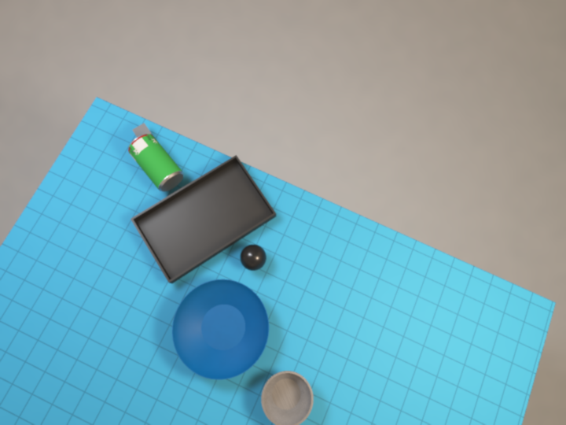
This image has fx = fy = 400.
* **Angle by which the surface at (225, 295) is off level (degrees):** 38
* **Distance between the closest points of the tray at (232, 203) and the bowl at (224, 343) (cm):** 4.6
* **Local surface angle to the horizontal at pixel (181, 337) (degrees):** 44
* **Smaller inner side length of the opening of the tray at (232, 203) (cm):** 15.6
